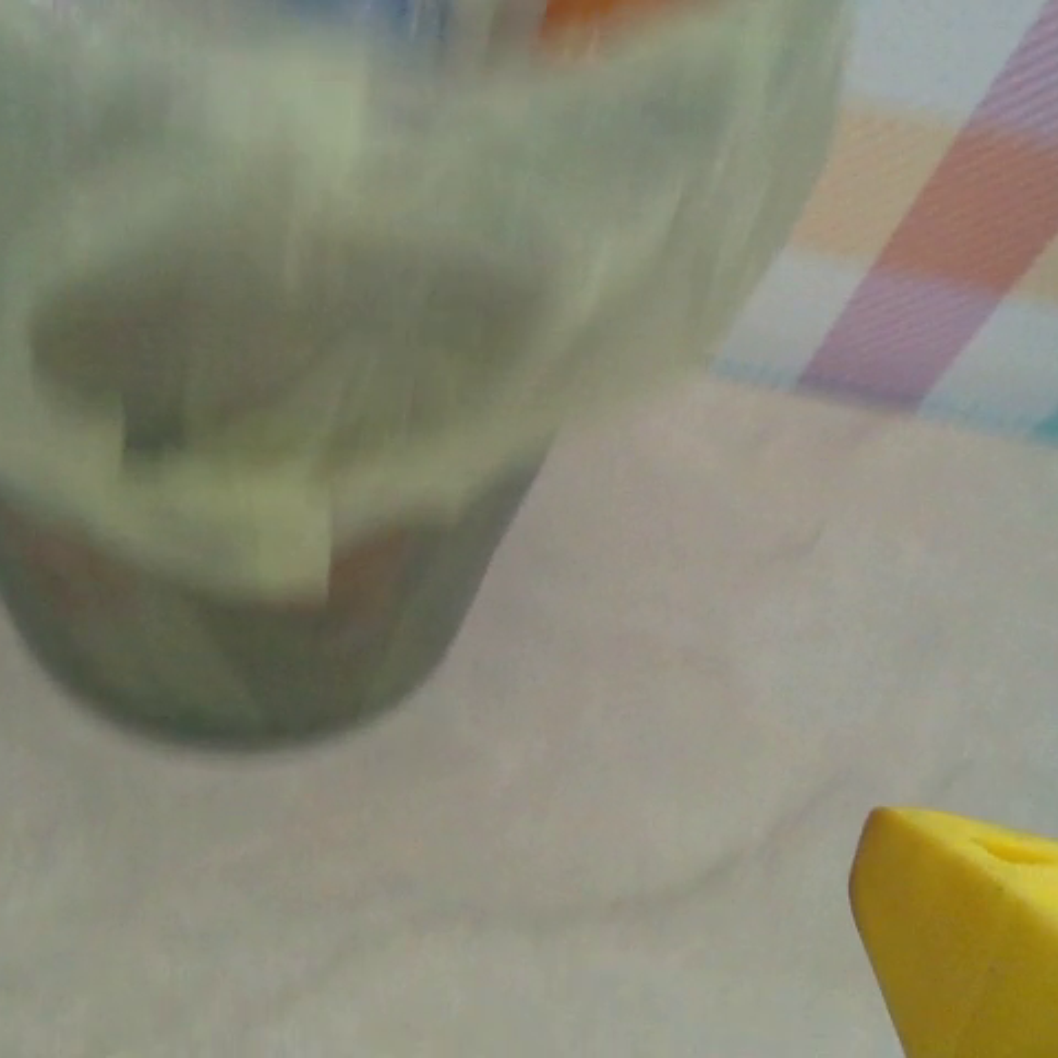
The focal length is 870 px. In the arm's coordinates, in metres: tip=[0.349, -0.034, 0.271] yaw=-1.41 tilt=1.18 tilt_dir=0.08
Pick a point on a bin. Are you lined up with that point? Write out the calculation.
Bin: pixel (245, 631)
Spot straight below the gripper: below the image
Error right in the image ≈ -0.026 m
Error up in the image ≈ 0.108 m
Image right, in the arm's axes = (cos(yaw), sin(yaw)) = (cos(-1.41), sin(-1.41)) = (0.160, -0.987)
Image up, in the arm's axes = (-sin(yaw), cos(yaw)) = (0.987, 0.160)
Move = error right × image right + error up × image up = -0.026 × (0.160, -0.987) + 0.108 × (0.987, 0.160) = (0.102, 0.043) m
Target = tip + move = (0.349, -0.034) + (0.102, 0.043) = (0.451, 0.009) m
Length of the move = √(0.102² + 0.043²) = 0.111 m
Lined up (within 0.02 m)? 0.111 ≥ 0.02, so no
